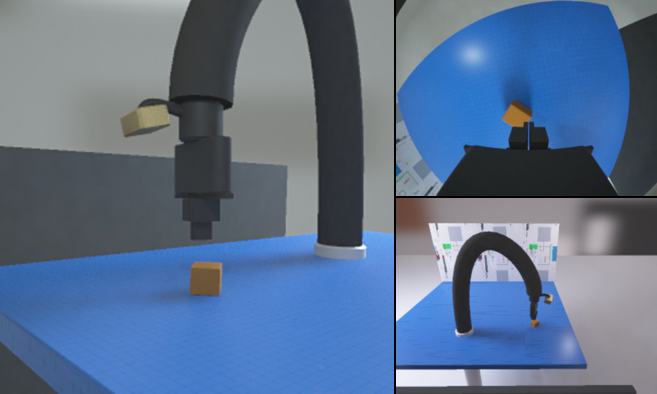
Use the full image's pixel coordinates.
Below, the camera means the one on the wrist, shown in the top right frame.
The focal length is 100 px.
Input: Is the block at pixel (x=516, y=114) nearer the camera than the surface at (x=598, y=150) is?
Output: yes
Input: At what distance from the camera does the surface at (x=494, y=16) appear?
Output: 15.1 cm
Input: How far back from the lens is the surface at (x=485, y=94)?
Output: 18.7 cm
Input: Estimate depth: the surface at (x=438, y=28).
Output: 71.5 cm
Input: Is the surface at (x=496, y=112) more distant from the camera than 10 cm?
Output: yes
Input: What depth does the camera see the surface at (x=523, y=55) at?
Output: 16.7 cm
